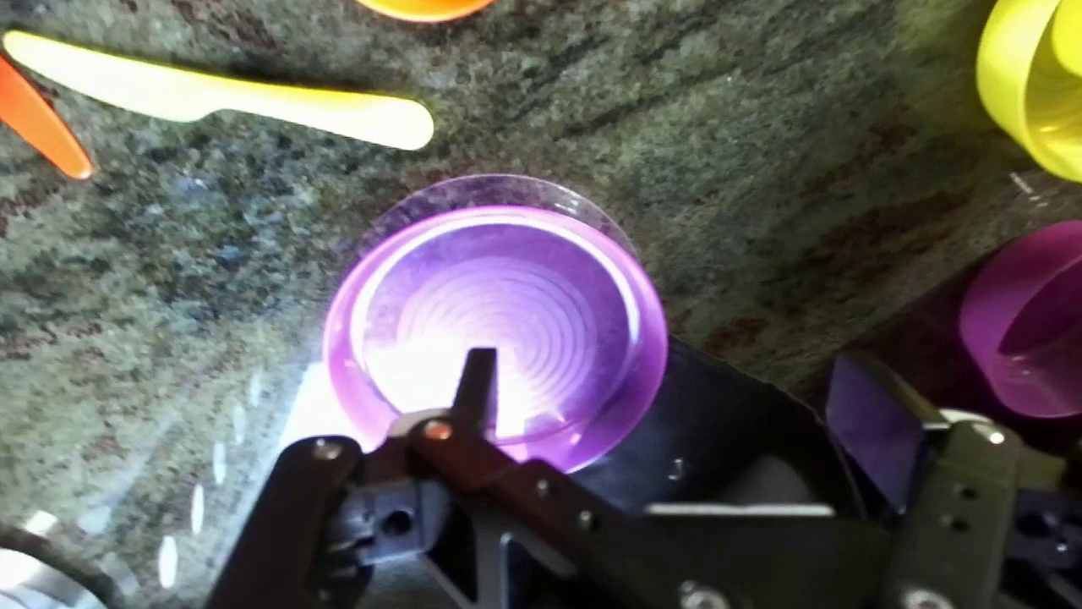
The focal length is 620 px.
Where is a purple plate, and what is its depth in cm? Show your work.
Position in the image: (501, 276)
Endpoints: (328, 315), (666, 351)
Apparent size = sqrt((666 - 328)^2 + (351 - 315)^2) = 340 px
Physical size ≈ 18.2 cm
Distance from the camera = focal length * physical size / apparent size = 620 * 18.2 / 340 = 33.2 cm
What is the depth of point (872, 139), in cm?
31.6
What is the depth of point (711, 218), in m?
0.331
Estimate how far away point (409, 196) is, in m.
0.307
